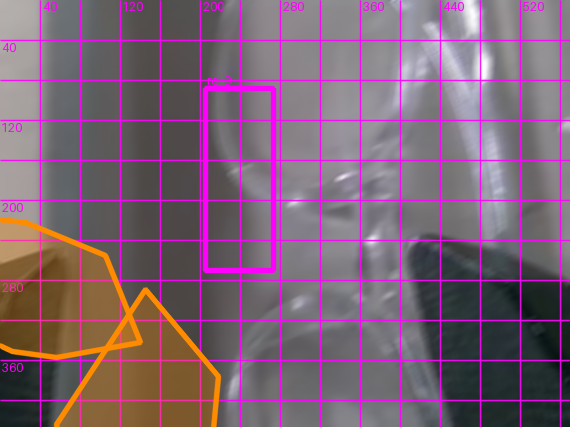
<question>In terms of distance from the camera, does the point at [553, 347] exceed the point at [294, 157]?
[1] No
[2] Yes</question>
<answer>1</answer>
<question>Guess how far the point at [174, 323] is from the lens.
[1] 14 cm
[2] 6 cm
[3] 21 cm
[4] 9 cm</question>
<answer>1</answer>
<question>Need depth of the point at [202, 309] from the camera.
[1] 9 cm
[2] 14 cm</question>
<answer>2</answer>
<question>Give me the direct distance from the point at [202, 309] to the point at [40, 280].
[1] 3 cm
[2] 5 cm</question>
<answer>2</answer>
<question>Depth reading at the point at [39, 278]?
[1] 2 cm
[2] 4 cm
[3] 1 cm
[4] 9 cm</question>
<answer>4</answer>
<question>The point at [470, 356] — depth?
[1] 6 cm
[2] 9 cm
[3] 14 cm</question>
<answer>2</answer>
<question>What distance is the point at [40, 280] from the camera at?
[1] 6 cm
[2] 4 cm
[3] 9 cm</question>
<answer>3</answer>
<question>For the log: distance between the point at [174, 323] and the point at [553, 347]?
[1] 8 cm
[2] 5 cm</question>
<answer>1</answer>
